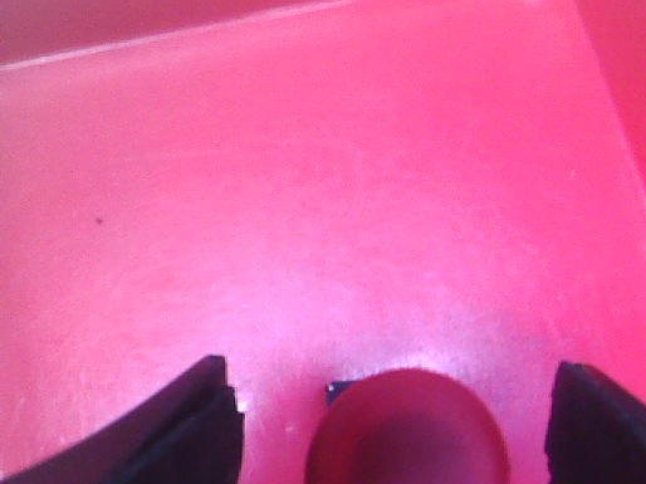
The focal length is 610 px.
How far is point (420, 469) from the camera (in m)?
0.11
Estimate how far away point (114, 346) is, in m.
0.19
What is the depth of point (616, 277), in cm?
20.7
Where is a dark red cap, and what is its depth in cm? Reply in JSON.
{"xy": [410, 479], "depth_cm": 11.3}
